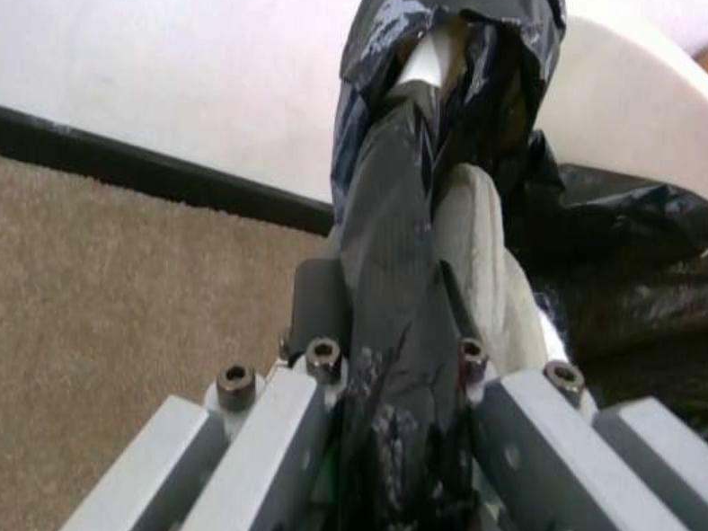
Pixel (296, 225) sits 547 mm from the camera.
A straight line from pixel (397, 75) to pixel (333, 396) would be 70 mm long.
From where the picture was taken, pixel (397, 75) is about 123 mm away.
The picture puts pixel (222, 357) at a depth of 459 mm.
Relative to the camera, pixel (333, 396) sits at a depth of 92 mm.
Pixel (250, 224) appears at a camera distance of 525 mm.
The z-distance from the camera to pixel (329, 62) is 401 mm.
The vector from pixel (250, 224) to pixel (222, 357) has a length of 129 mm.
